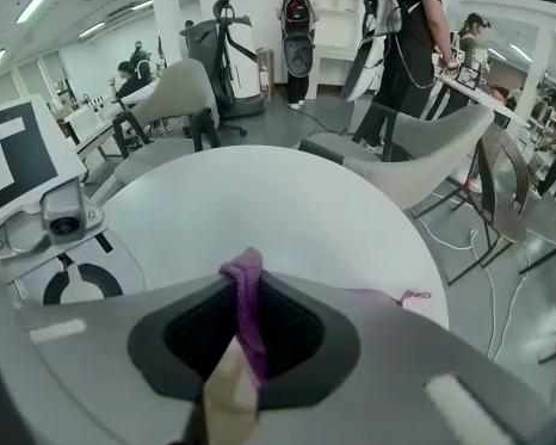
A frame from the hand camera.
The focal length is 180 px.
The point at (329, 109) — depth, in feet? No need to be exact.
7
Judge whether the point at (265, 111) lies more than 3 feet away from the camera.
Yes.
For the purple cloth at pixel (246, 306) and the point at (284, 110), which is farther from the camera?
point at (284, 110)
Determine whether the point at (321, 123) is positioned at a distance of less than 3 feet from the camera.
No.
